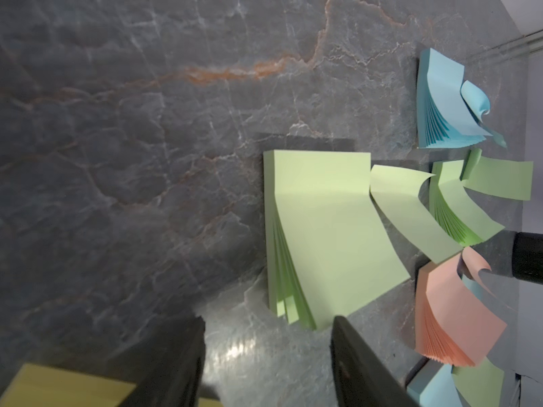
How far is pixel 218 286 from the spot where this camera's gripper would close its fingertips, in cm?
2.5

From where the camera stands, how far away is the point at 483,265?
0.991 feet

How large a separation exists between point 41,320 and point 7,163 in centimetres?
4.4

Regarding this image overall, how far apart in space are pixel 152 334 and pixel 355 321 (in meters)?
0.132

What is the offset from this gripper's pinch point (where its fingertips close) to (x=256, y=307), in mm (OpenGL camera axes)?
(-4, 2, -17)

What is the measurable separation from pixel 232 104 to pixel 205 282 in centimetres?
7.4

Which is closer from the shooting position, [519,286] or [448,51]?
[448,51]

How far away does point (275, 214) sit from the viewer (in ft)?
0.345

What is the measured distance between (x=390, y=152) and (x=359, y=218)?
78 mm

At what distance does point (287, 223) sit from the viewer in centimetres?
10.3

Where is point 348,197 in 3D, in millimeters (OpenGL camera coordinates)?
(44, 3, -133)

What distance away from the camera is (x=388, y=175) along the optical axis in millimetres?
171

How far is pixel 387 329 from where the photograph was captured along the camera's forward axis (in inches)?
7.41

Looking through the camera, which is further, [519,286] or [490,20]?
[519,286]

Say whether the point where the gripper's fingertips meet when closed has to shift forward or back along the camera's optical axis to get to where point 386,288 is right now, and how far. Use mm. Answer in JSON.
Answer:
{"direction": "forward", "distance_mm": 22}

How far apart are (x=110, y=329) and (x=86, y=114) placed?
6.8 centimetres

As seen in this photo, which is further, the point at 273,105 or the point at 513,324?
the point at 513,324

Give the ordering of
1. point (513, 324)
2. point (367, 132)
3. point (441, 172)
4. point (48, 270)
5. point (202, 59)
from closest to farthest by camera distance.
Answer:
point (48, 270) < point (202, 59) < point (367, 132) < point (441, 172) < point (513, 324)

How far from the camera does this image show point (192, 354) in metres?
0.079

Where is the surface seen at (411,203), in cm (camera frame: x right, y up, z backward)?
(11.1, 0.0, -18.6)

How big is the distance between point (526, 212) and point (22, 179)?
0.772 metres

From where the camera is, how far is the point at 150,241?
0.084m

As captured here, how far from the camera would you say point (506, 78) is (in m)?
0.378

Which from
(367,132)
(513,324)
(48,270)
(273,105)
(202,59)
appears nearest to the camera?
(48,270)

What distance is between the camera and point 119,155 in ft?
0.252

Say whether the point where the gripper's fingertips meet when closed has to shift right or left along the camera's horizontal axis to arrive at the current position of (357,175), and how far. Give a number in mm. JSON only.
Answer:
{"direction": "right", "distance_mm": 55}

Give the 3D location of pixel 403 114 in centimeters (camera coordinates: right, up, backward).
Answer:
(10.6, 6.7, -18.8)
